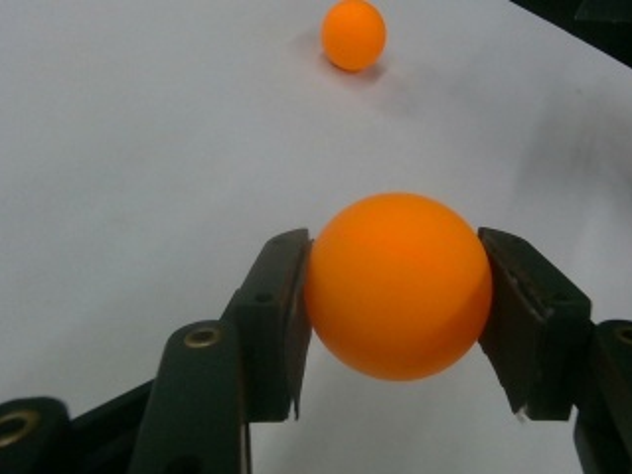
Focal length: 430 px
Does the point at (370, 46) lie beyond 13cm of the camera?
[A] No
[B] Yes

B

Does the point at (257, 403) lie beyond 6cm of the camera?
[A] Yes
[B] No

A

Does the point at (265, 155) lie beyond 30cm of the camera?
[A] No
[B] Yes

A

Does the point at (158, 350) lie beyond 21cm of the camera?
[A] Yes
[B] No

B

